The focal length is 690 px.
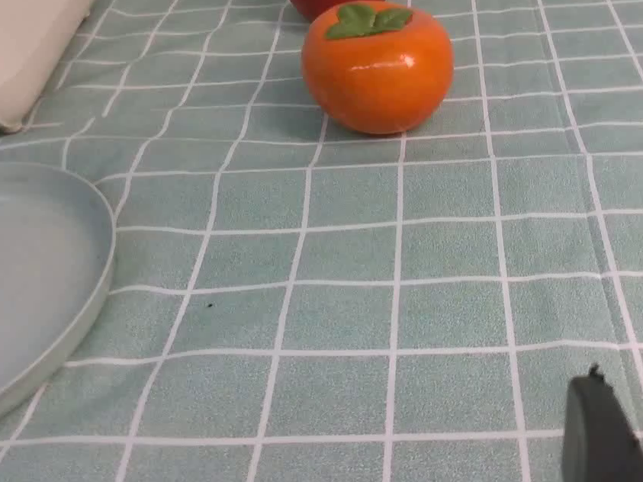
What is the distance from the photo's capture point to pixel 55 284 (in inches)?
13.25

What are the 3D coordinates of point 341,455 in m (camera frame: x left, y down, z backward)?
(-0.007, 0.076, -0.245)

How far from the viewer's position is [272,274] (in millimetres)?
321

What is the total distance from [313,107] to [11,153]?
6.97 inches

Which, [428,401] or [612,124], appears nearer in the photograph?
[428,401]

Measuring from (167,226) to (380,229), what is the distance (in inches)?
4.25

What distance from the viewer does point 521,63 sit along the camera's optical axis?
427 millimetres

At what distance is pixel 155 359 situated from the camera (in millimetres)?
294

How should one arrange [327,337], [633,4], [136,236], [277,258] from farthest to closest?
[633,4], [136,236], [277,258], [327,337]

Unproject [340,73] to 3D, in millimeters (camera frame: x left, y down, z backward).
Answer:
(-10, -87, -362)

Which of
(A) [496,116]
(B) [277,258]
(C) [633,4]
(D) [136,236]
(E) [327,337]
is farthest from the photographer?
(C) [633,4]

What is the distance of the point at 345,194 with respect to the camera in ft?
1.17

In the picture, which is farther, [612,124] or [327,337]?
[612,124]

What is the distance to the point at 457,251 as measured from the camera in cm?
31.3

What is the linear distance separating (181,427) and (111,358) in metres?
0.05

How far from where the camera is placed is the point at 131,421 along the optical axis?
10.72 inches

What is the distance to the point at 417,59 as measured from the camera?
0.36 metres

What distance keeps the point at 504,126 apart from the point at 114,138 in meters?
0.23

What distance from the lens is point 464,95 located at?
41.2cm

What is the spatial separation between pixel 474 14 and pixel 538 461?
13.94 inches

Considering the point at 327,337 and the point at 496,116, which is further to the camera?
the point at 496,116

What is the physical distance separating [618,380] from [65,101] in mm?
387

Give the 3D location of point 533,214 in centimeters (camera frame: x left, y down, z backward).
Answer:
(-10.1, -1.3, -32.2)
